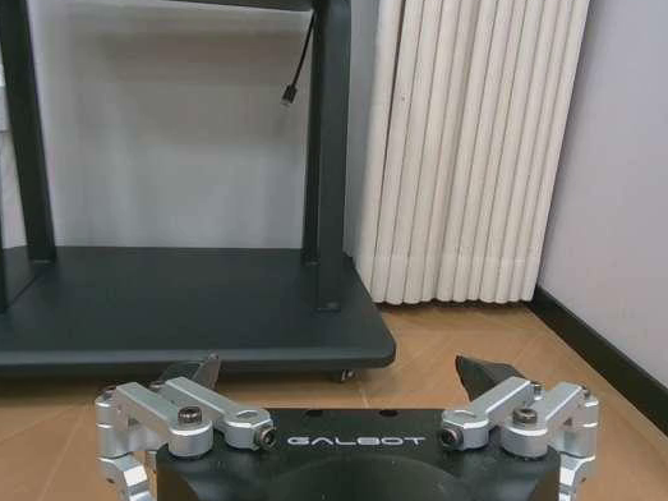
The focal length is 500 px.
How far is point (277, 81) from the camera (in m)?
1.00
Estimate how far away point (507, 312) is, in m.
1.07
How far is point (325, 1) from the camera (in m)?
0.80
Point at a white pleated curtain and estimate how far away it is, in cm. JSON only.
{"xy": [474, 119], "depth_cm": 91.4}
